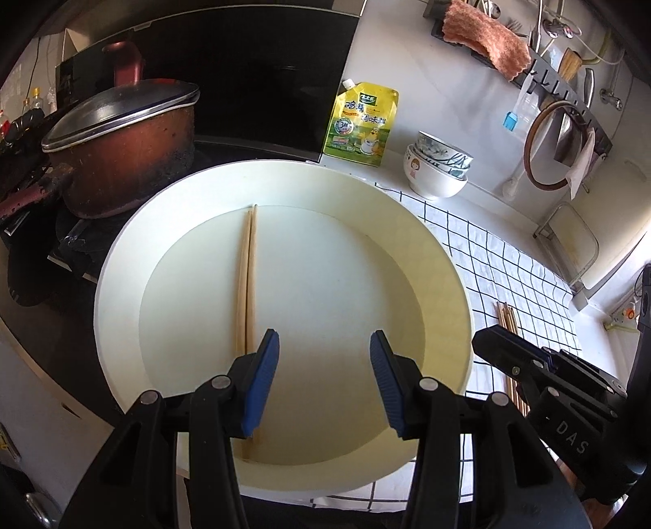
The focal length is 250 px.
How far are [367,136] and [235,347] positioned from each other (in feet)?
1.500

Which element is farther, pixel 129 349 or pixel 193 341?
pixel 193 341

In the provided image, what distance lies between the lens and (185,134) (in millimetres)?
200

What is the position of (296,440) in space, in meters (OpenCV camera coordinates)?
(-0.019, 0.118, 0.137)

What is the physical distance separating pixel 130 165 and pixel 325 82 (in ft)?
1.114

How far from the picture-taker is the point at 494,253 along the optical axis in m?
0.396

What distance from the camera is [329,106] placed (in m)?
0.378

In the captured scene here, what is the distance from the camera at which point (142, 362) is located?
0.456 feet

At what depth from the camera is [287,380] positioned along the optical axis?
16.6cm

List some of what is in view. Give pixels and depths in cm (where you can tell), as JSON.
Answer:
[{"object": "brown lidded pot", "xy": [121, 162]}, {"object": "large cream round tray", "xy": [121, 260], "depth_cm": 14.2}, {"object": "pink cloth", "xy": [484, 38]}, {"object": "yellow seasoning pouch", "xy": [361, 121], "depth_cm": 44.3}]

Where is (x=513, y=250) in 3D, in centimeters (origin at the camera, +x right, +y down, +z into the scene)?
(38.1, -3.2, 40.0)

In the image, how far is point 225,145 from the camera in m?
0.431

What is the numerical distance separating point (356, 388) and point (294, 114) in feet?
1.435

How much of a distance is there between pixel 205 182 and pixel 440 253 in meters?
0.240

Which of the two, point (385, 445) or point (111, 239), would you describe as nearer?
point (385, 445)

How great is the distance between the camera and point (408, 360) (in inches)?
3.59

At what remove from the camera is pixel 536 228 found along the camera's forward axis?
55.0cm

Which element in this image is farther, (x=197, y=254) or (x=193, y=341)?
(x=197, y=254)
